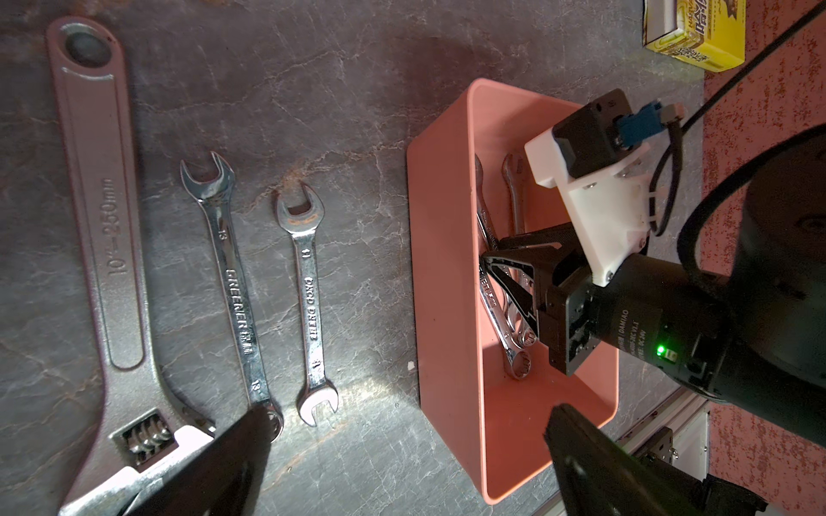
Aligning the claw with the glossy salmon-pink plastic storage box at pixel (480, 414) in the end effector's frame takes 4.0 cm to the right and 6.2 cm down.
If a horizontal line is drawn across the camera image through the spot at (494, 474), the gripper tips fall above it.
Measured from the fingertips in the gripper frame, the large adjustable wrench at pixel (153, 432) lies 13.4 cm to the left, 5.7 cm down and 3.3 cm forward.
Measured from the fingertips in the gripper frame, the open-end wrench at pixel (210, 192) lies 11.4 cm to the left, 4.4 cm up and 10.0 cm forward.
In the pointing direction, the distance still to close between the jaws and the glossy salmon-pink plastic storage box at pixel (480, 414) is 4.6 cm.
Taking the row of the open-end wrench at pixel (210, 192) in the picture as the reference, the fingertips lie below it.
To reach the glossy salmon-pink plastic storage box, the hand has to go right.
